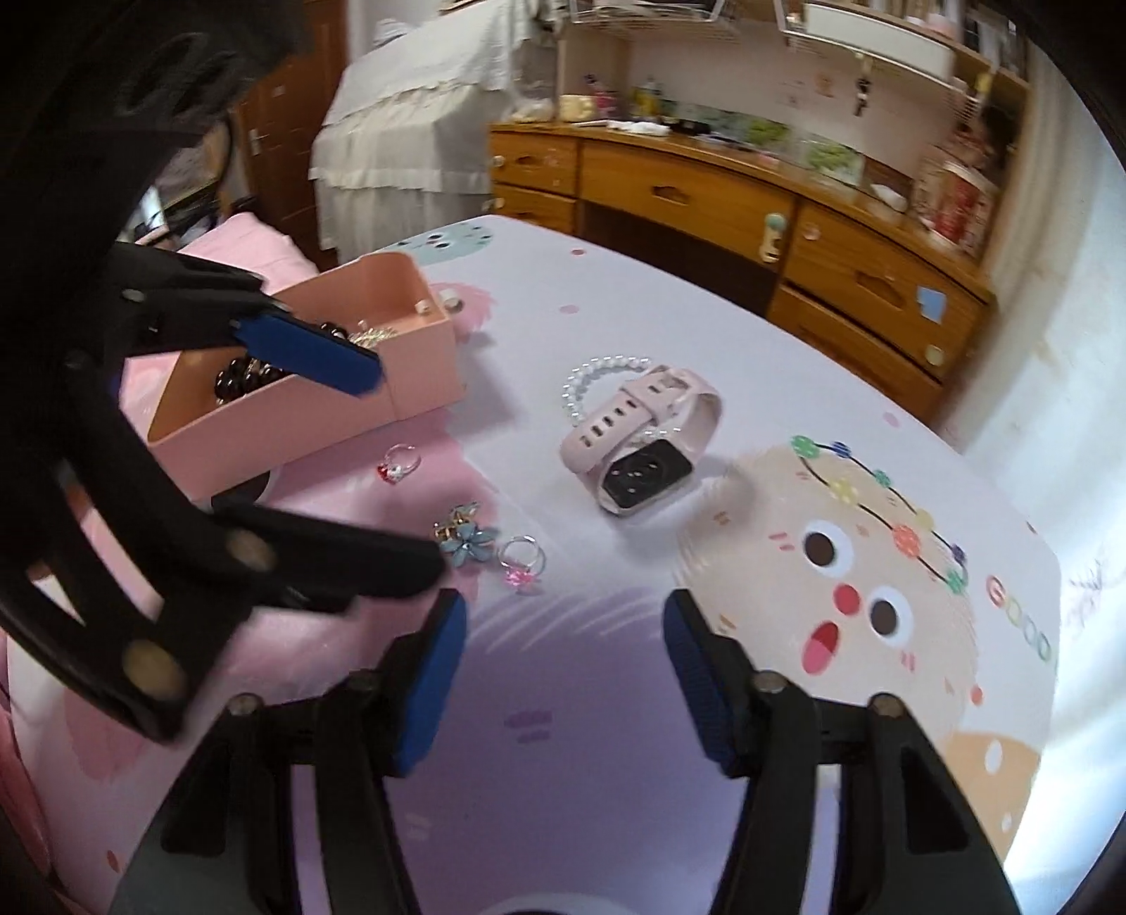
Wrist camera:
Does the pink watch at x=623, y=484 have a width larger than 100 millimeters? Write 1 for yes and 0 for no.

0

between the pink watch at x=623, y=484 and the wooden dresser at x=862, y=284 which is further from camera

The wooden dresser

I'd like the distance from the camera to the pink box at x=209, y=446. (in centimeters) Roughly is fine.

16 centimeters

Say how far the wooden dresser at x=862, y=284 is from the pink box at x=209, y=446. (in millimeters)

775 millimeters

